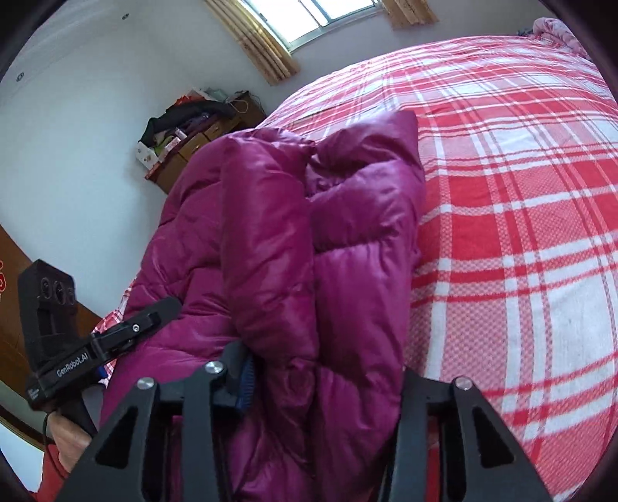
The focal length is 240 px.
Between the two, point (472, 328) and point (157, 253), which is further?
point (157, 253)

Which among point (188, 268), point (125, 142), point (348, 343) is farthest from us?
point (125, 142)

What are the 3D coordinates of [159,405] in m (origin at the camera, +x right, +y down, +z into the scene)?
(-0.049, 0.049, 0.060)

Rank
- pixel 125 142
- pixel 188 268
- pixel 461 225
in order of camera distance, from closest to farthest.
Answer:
pixel 461 225 → pixel 188 268 → pixel 125 142

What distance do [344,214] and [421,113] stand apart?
235 millimetres

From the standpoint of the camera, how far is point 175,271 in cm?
15.1

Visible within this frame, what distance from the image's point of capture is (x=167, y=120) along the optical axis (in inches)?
57.68

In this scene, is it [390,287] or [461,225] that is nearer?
[390,287]

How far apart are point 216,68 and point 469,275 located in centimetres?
269.7

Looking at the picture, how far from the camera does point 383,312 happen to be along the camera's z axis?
2.88 inches

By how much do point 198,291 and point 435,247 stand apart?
0.14 m

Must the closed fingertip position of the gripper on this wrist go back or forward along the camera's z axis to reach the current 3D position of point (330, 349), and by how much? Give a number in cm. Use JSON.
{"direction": "back", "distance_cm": 4.9}

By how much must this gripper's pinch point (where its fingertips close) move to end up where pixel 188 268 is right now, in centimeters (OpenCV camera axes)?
(-7.7, -3.4, 1.9)

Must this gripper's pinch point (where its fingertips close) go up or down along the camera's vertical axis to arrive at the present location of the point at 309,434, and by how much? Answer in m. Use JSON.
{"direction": "down", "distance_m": 0.029}

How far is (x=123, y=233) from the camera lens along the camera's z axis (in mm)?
1532

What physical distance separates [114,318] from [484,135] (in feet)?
2.35

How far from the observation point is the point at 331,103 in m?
0.45

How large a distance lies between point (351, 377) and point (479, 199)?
136mm

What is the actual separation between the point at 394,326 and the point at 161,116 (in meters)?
2.26

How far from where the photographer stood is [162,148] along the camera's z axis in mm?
1498

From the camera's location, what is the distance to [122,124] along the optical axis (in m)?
1.39

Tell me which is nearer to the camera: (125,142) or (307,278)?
(307,278)

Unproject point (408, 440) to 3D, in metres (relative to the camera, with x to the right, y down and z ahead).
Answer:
(0.030, 0.049, 0.048)

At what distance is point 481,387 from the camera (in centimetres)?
6.6

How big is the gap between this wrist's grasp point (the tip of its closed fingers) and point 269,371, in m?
0.05

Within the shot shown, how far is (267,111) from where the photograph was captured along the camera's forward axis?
204.0cm

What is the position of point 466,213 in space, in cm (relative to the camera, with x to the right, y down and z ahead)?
(10.3, -3.2, 11.9)
